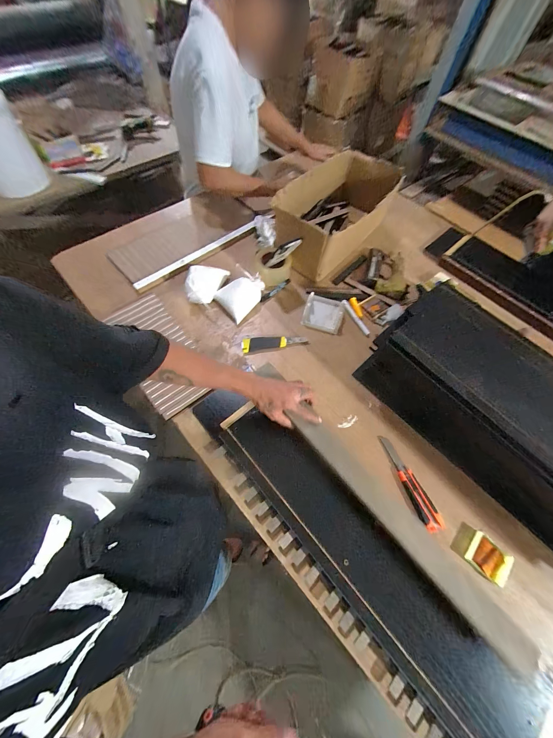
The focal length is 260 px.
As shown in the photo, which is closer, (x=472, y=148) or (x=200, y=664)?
(x=200, y=664)

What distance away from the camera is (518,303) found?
2.677 feet

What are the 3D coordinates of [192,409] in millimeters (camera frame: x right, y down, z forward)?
(-205, 98, 620)

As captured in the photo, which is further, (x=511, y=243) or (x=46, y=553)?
(x=511, y=243)

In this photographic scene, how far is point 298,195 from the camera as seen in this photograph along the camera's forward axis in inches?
34.45

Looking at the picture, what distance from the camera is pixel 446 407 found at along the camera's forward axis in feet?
1.91

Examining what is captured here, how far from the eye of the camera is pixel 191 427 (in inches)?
23.94

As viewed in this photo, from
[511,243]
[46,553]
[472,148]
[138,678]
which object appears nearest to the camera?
[46,553]

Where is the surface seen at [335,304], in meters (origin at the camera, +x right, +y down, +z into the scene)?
(0.180, -0.199, 0.785)

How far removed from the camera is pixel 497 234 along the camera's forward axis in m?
1.23

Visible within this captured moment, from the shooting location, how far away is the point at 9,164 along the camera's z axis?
105.3 cm

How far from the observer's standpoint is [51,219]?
1387mm

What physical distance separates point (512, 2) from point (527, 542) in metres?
2.83

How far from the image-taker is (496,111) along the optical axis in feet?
5.67

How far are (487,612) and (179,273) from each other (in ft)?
3.48

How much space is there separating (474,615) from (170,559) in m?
0.51

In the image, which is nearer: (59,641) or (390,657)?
(59,641)

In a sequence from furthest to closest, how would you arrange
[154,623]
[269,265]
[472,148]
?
[472,148]
[269,265]
[154,623]

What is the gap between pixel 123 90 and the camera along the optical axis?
5.886 ft

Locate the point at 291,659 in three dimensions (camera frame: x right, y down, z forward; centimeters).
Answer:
(6.2, 121.4, 106.8)

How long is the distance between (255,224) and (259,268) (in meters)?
0.17

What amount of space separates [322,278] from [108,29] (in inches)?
95.78

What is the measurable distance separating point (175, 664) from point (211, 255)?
5.454 feet
